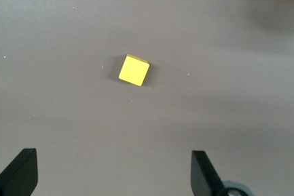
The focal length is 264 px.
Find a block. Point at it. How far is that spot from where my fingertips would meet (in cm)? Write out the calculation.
Where the fingertips would meet: pixel (116, 157), depth ≈ 16.4 cm
Block: pixel (134, 70), depth ≈ 54.0 cm
Forward = object depth − fingertip depth = 54.0 − 16.4 = 37.6 cm
Right of the fingertips ≈ 1.2 cm
Down from the fingertips ≈ -4.2 cm
Straight-line distance = √(forward² + right² + down²) = √(37.6² + 1.2² + (-4.2)²) = 37.9 cm
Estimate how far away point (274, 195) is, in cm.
62.0
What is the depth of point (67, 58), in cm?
58.8
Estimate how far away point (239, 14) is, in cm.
56.8
